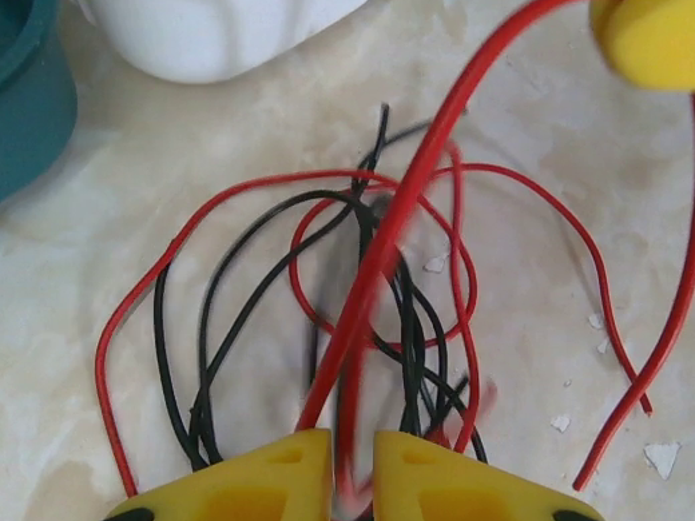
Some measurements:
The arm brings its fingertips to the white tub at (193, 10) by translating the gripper 5.4 centimeters to the left, 7.2 centimeters up and 12.5 centimeters forward.
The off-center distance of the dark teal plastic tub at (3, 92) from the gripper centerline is 9.8 centimeters to the left.
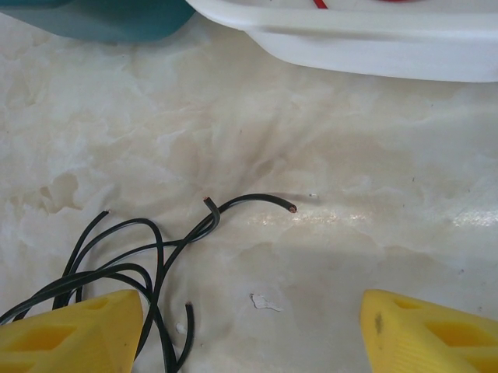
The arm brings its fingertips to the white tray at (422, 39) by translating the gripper 4.1 centimeters to the right, 7.3 centimeters up and 1.2 centimeters forward.
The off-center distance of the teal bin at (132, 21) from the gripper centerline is 5.7 centimeters to the left.
